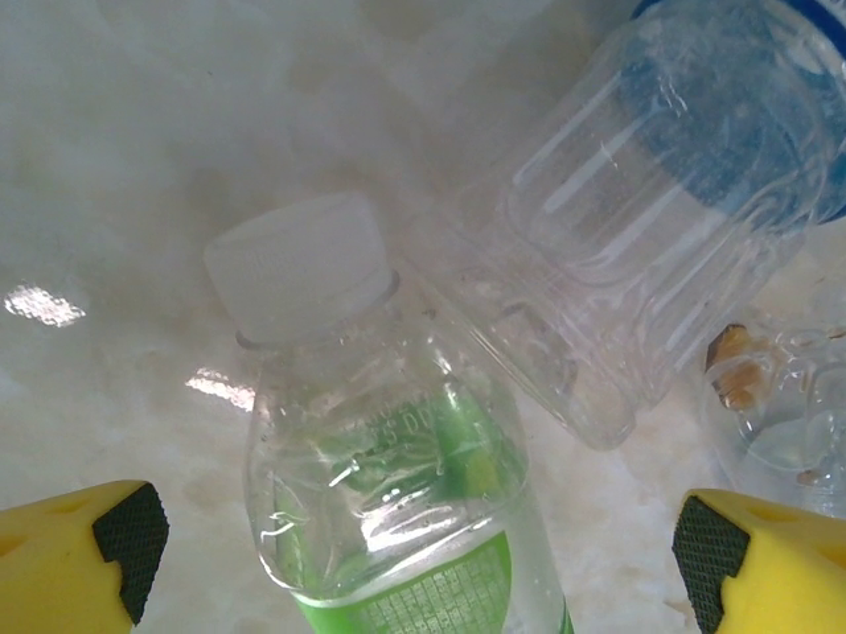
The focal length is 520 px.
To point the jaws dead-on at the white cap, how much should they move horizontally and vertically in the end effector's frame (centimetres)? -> The move is 2.9 cm left and 2.7 cm up.
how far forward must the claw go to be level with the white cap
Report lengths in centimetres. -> About 5.2 cm along the axis.
